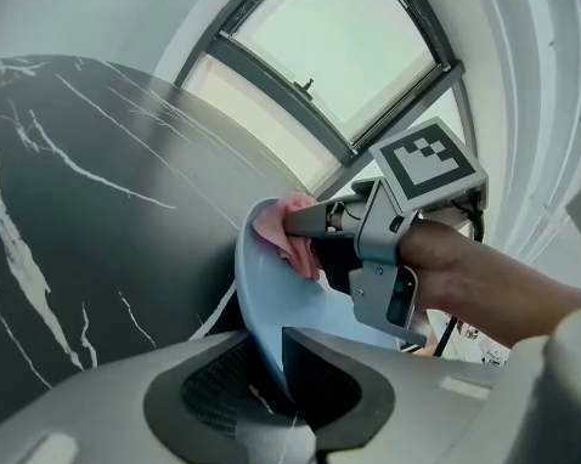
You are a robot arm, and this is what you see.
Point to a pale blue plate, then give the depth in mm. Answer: (x=269, y=286), 156 millimeters
